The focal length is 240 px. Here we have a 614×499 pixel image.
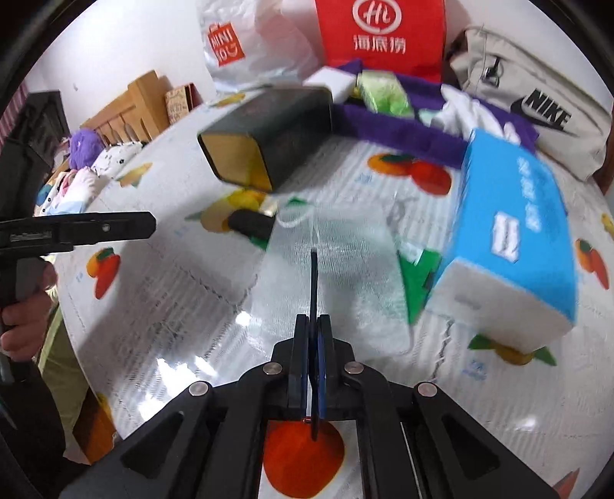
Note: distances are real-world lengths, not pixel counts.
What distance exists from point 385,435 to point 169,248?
0.682ft

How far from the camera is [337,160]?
217 mm

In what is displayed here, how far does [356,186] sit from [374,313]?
11.2 cm

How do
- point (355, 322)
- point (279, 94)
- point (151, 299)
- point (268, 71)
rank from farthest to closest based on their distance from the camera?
1. point (268, 71)
2. point (279, 94)
3. point (151, 299)
4. point (355, 322)

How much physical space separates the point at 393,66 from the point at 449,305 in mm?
422

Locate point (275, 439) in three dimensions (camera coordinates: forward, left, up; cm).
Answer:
(10.1, 2.0, -9.7)

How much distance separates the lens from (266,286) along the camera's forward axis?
15.1cm

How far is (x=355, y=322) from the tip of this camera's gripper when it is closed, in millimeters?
24

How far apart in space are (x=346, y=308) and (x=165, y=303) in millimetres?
133

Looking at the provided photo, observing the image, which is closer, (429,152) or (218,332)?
(218,332)

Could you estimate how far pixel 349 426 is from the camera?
102 millimetres

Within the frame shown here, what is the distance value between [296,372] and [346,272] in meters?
0.08

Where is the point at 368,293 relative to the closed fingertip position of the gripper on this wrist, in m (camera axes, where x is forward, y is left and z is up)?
(0.011, -0.033, 0.017)

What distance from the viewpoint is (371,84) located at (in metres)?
0.22

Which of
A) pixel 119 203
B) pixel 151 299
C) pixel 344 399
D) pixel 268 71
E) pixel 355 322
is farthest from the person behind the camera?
pixel 268 71

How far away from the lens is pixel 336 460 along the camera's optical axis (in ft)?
0.30

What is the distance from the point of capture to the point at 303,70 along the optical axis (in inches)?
13.95

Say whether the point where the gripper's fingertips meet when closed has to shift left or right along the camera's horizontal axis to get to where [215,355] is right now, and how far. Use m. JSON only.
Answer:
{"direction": "left", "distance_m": 0.062}

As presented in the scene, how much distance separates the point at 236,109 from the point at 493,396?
1.008ft

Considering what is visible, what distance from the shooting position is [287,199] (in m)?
0.19

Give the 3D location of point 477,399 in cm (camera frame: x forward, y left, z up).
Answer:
(9.4, -9.6, -8.0)

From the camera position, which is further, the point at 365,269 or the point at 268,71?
the point at 268,71

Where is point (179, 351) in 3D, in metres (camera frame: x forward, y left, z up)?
(0.133, 0.090, -0.061)

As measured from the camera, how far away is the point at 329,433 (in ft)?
0.33

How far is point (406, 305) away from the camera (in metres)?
0.13

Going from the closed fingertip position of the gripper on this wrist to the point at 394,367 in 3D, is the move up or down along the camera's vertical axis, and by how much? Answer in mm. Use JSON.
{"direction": "down", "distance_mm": 22}

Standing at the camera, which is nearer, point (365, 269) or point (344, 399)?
point (344, 399)
